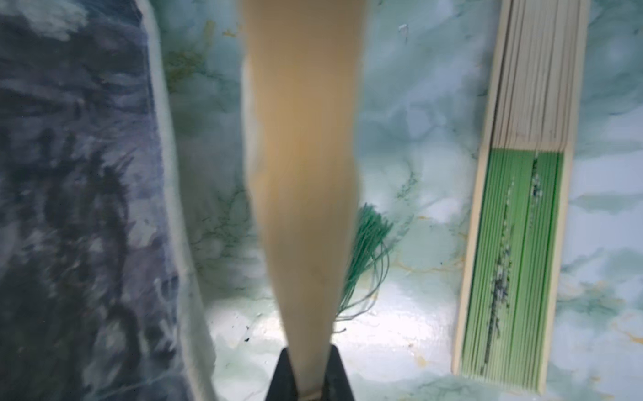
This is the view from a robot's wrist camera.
What's the z-distance of the spot at pixel (424, 144) from the camera in cm? Roughly is fine.
Answer:
~15 centimeters.
What's the z-distance of the spot at pixel (588, 97) from the camera in cm? Roughly is fine.
Answer:
~14 centimeters.
What's the z-distance of the spot at pixel (312, 371) from the camera in cm? Roughly is fine.
Answer:
~8 centimeters.
What's the z-distance of the spot at pixel (90, 105) from the camera in cm? Roughly is fine.
Answer:
~11 centimeters.
What's the z-distance of the spot at pixel (111, 205) from the camera in cm? Roughly is fine.
Answer:
~11 centimeters.
What's the z-distance of the spot at pixel (429, 127) from the camera in cm? Roughly is fine.
Answer:
~15 centimeters.
